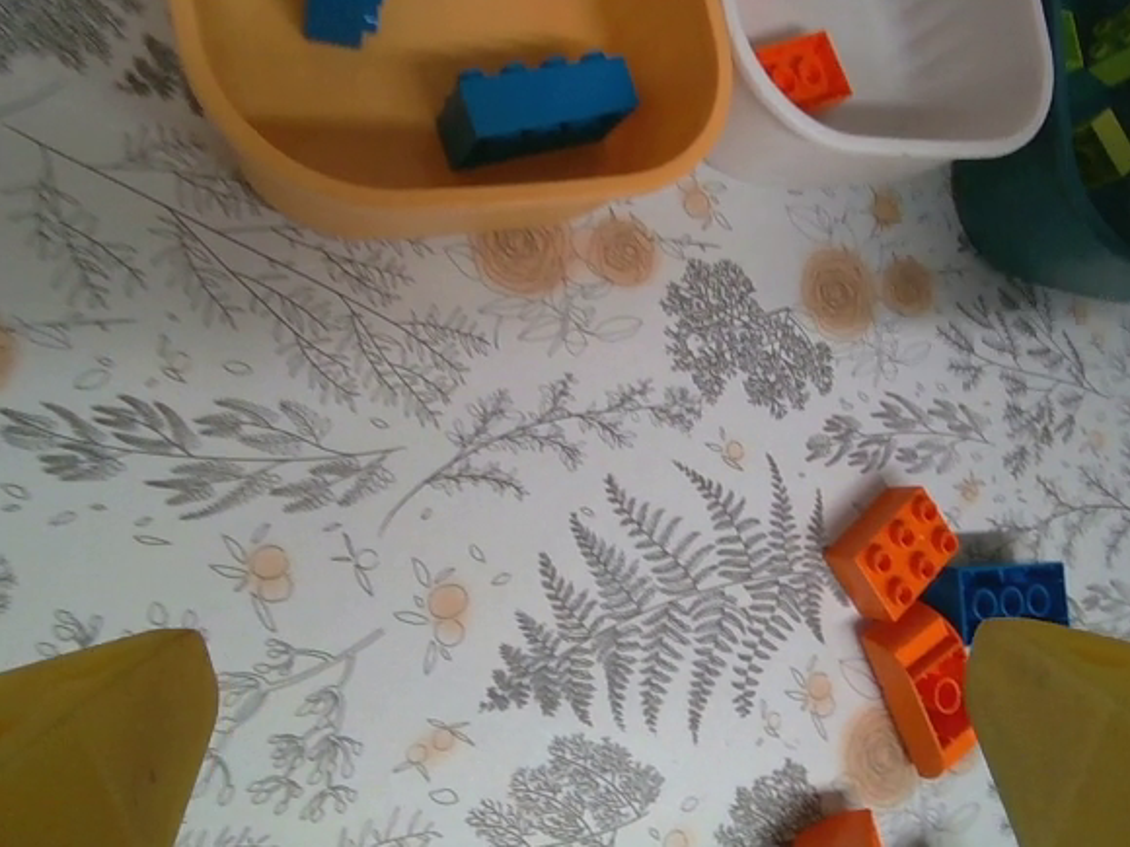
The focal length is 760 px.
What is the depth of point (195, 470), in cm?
22.9
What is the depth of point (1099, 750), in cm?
7.1
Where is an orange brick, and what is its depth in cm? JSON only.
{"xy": [895, 552], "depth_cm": 30.1}
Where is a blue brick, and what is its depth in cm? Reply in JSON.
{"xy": [998, 598], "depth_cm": 31.7}
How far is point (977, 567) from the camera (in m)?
0.312
